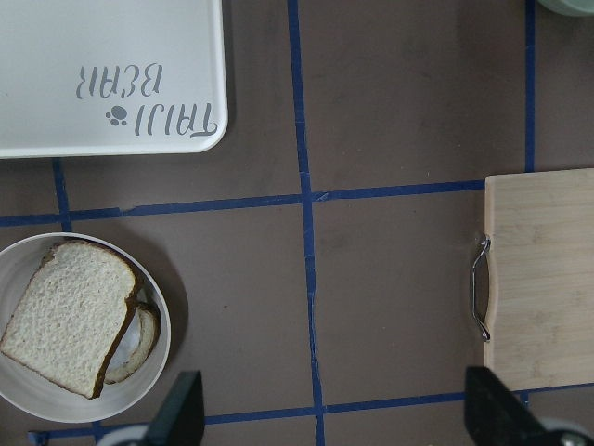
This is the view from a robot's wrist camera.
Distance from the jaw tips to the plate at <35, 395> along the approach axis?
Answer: Roughly 27.1 centimeters.
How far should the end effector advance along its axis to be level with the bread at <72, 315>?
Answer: Roughly 24.5 centimeters.
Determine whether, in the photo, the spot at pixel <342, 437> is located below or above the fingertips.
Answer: Below.
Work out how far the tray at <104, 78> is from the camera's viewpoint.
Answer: Roughly 41.5 centimeters.
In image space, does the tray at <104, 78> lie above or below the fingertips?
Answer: Above.
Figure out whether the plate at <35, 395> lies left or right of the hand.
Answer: Left.
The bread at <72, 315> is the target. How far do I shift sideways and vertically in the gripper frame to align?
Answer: 22.8 centimeters left, 5.8 centimeters down.
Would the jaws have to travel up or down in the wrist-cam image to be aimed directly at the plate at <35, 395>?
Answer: Down.
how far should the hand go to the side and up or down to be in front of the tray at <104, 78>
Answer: 20.0 centimeters left, 16.7 centimeters up.
